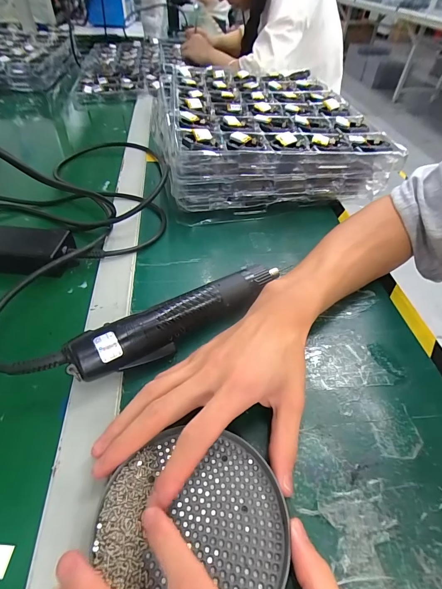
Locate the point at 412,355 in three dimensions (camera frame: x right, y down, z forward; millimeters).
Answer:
(182, 58, 296)

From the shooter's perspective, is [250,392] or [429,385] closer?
[250,392]

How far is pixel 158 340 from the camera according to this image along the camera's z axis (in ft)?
0.871

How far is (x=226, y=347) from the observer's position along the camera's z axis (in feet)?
0.788

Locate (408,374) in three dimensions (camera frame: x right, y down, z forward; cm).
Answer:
(16.9, 7.2, 28.1)

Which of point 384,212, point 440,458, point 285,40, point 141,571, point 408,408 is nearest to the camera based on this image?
point 141,571

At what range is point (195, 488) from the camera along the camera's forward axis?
8.08 inches

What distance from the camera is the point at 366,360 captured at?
0.289m

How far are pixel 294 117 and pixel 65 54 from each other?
92.5 centimetres

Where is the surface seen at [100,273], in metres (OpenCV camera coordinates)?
(-0.135, -0.023, 0.349)

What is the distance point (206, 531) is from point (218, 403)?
75 millimetres

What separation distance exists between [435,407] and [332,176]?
29.8cm

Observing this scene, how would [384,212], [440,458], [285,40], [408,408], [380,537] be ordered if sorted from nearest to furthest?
[380,537]
[440,458]
[408,408]
[384,212]
[285,40]

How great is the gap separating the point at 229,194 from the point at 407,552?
377 mm

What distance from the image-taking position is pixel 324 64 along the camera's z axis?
88.2 centimetres

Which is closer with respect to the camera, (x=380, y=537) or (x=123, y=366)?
(x=380, y=537)

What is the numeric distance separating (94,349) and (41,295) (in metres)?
0.137

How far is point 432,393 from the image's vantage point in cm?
26.9

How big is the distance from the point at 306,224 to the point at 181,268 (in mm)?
201

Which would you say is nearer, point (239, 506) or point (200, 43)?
point (239, 506)

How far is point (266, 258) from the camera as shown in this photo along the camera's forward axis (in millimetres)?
385

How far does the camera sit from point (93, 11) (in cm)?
141.0

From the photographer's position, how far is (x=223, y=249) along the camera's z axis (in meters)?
0.398
